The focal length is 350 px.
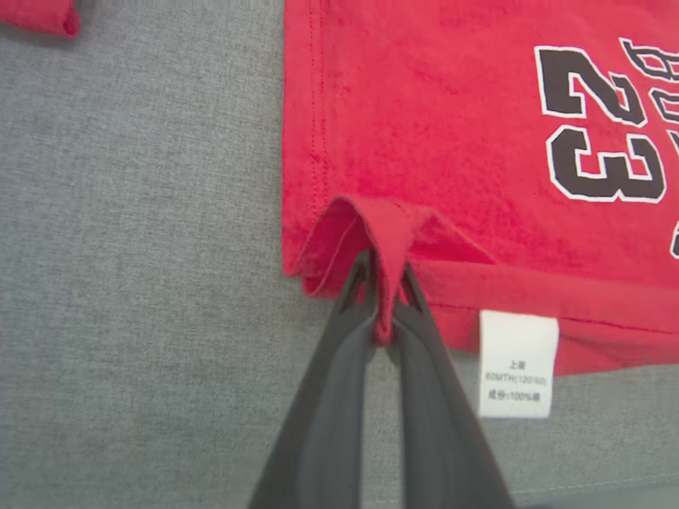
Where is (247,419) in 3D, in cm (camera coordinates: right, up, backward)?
(-3.7, -6.7, -14.6)

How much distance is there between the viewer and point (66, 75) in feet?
0.47

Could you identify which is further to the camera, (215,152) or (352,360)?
(215,152)

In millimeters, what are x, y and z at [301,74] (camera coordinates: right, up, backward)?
(-17, 82, -155)

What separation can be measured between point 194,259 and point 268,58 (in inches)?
3.81

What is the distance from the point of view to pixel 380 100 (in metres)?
0.17

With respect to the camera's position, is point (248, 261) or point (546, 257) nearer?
point (248, 261)

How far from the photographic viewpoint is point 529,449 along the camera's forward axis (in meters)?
0.17

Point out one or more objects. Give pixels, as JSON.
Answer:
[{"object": "white care label", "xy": [516, 364]}]

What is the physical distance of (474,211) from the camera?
6.58 inches

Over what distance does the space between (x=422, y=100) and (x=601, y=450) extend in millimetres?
218

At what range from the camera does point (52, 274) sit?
134mm

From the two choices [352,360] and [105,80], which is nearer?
[352,360]

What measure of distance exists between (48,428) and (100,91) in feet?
0.43

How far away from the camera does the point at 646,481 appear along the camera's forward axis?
192 millimetres

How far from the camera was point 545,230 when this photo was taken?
174 millimetres

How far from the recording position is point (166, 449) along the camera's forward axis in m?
0.14

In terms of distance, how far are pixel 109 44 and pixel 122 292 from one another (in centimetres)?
10.5
